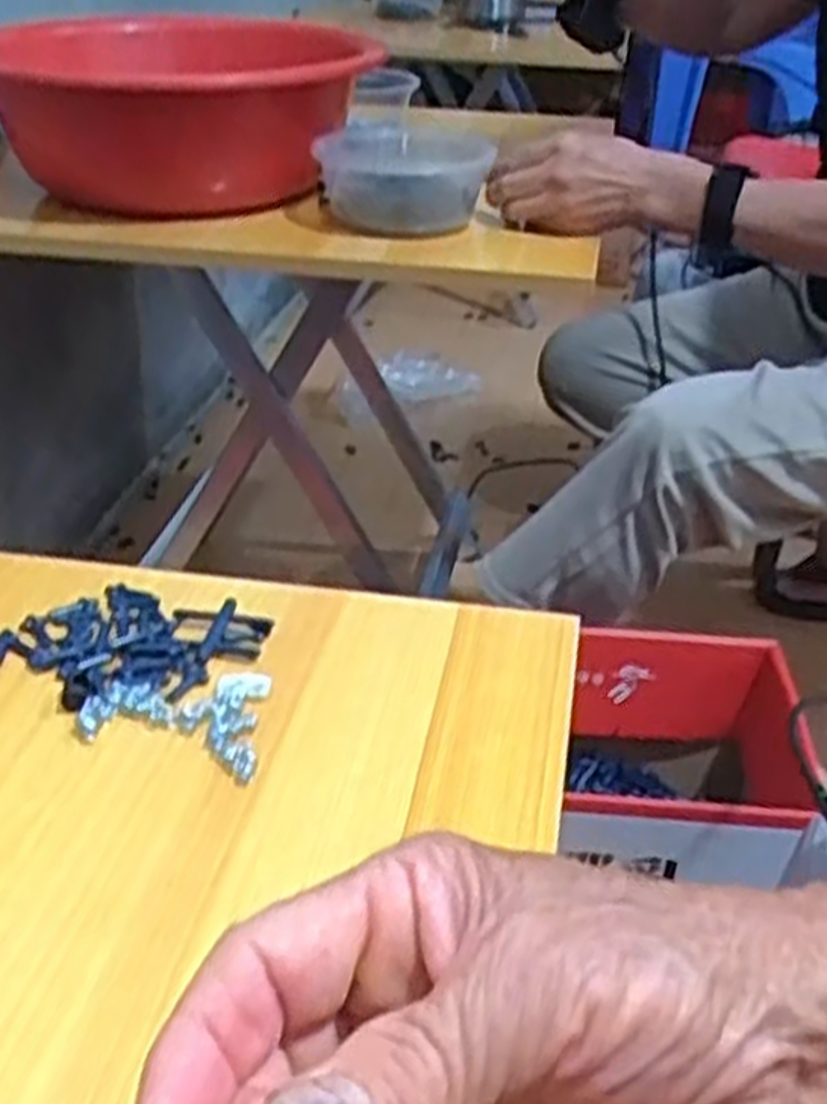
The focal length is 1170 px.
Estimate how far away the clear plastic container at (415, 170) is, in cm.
96.7
